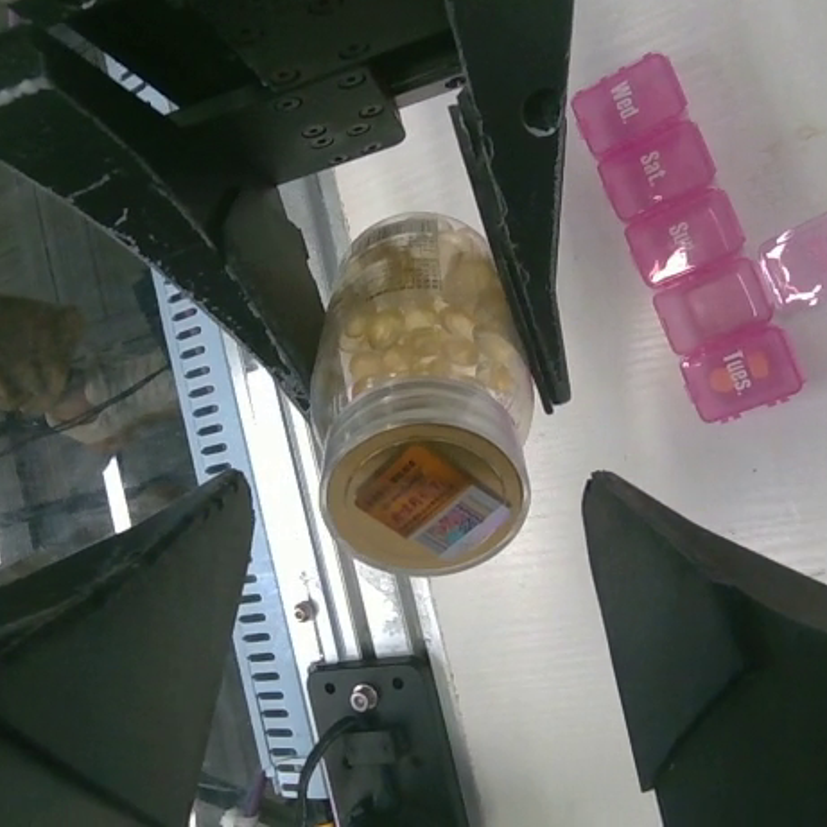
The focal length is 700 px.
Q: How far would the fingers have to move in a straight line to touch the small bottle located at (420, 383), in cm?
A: 2.9 centimeters
